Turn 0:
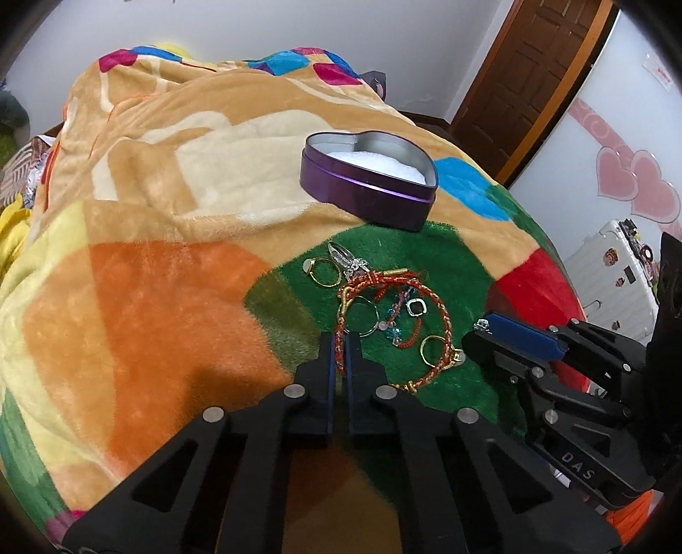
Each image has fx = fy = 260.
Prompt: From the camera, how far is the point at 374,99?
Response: 55.1 centimetres

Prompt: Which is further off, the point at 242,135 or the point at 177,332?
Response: The point at 242,135

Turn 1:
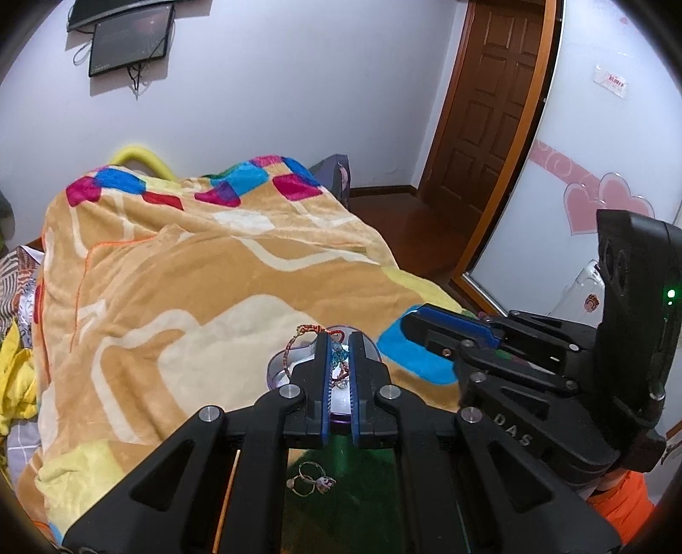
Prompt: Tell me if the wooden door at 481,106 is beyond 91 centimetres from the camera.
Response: Yes

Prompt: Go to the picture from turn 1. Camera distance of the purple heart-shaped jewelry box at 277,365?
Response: 20.6 centimetres

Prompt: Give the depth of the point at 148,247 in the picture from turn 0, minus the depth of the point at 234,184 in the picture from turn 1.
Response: -53.2 centimetres

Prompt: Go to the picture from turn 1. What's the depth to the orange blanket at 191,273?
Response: 27.3 centimetres

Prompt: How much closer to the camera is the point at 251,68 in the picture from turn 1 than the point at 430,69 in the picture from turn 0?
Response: 42.5 centimetres

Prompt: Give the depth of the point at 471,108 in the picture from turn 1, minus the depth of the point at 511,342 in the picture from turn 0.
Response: 132.6 centimetres

